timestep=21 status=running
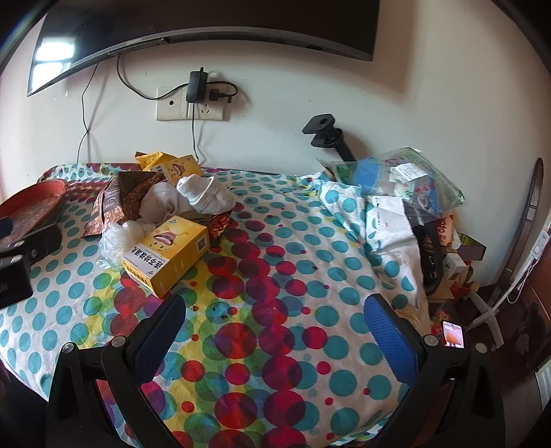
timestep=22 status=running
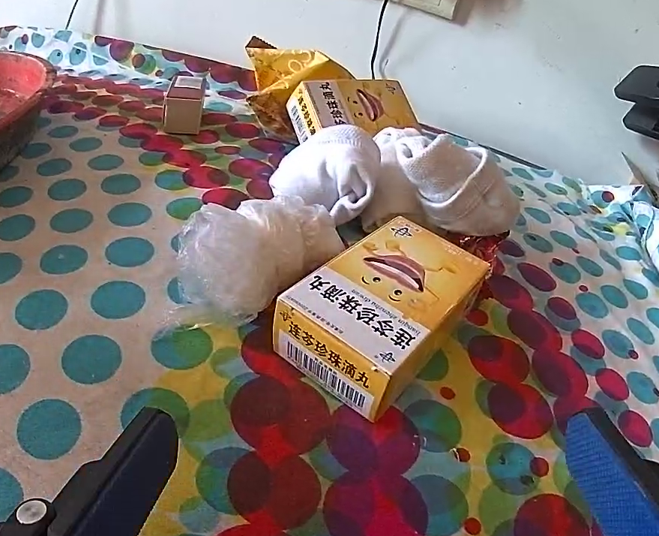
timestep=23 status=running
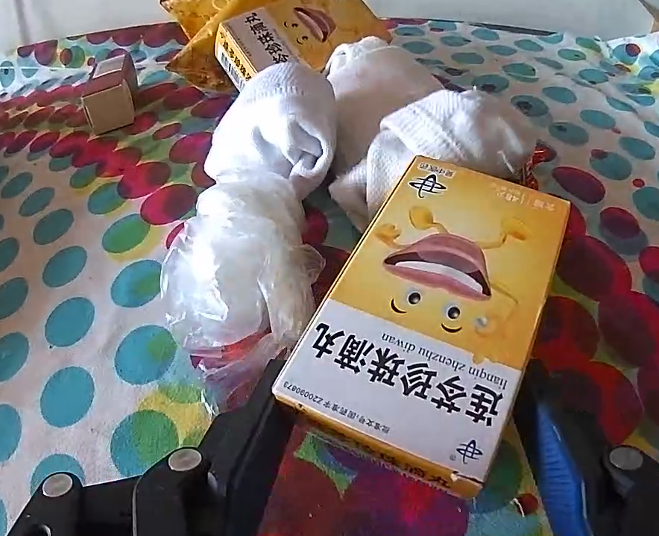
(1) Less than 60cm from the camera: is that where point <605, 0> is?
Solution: yes
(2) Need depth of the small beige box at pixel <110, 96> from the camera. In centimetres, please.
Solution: 24.8cm
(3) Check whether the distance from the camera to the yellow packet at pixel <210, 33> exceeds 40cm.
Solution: no
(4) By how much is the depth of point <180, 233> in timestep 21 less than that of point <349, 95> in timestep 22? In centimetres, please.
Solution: 9.9cm
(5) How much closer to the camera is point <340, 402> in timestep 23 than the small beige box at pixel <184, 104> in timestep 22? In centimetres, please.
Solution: 22.0cm
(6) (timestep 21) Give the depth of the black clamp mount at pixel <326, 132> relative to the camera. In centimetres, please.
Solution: 39.1cm
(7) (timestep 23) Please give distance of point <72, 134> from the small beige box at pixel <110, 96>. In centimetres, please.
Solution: 4.6cm
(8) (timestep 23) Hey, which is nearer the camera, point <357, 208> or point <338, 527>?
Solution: point <338, 527>
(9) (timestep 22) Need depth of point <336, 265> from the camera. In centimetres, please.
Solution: 18.4cm
